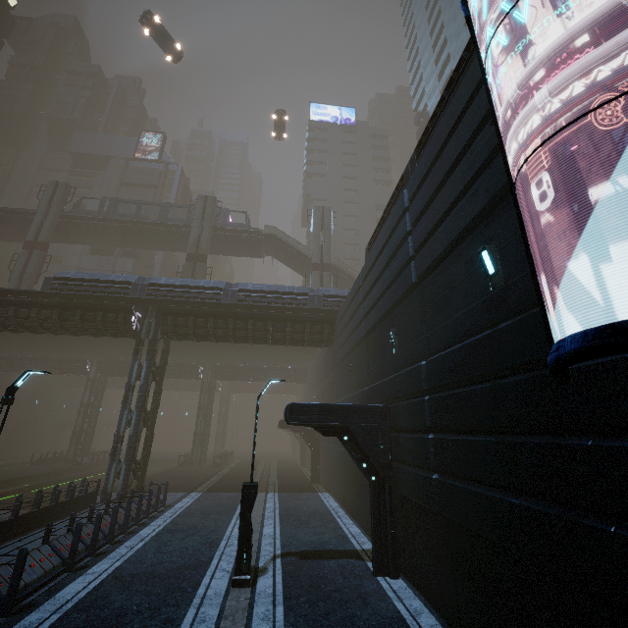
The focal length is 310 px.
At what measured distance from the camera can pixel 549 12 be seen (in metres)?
4.95

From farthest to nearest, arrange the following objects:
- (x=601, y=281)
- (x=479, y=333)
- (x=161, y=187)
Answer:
(x=161, y=187) > (x=479, y=333) > (x=601, y=281)

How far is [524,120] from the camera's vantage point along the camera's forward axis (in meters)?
5.48

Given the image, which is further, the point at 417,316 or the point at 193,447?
the point at 193,447

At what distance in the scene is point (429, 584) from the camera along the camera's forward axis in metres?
7.99

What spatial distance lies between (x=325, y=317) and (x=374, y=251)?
30.1 feet

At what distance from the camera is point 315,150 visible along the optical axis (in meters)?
62.2

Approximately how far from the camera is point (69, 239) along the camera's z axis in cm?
3984

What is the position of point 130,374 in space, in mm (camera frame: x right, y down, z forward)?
(-11829, 3880, 20188)

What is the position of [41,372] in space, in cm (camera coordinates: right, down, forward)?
(-860, 184, 992)

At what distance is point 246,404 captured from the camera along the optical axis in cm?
7544

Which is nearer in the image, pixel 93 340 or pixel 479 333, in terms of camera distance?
pixel 479 333

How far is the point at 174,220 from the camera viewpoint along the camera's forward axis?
126 feet

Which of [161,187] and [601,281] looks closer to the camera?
[601,281]

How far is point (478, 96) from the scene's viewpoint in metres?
6.74

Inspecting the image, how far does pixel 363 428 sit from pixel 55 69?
111 metres

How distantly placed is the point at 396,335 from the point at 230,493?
17550mm

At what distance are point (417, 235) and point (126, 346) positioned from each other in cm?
3355

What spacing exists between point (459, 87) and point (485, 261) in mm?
4536

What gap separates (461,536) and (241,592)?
19.4ft

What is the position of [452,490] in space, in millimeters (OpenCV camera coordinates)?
(3018, 3828, 6824)

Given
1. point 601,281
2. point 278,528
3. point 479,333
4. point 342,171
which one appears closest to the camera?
point 601,281

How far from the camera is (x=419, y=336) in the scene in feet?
30.8
